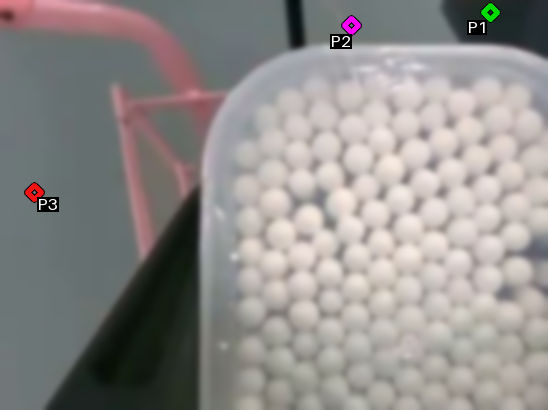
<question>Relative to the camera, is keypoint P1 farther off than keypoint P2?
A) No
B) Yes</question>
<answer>A</answer>
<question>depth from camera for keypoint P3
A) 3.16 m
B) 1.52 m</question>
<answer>B</answer>
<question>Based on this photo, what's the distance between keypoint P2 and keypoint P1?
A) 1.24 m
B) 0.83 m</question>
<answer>B</answer>
